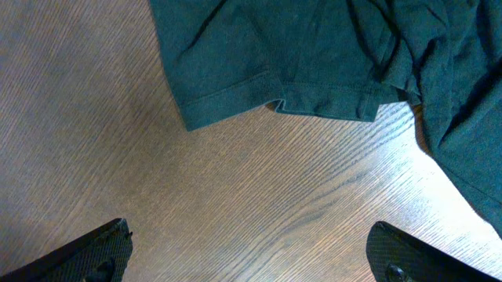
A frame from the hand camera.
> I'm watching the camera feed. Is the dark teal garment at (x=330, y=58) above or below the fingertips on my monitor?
Above
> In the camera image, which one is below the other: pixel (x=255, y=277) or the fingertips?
Pixel (x=255, y=277)
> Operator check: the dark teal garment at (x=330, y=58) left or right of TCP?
Right
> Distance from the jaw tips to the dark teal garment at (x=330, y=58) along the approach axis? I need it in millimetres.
134 mm
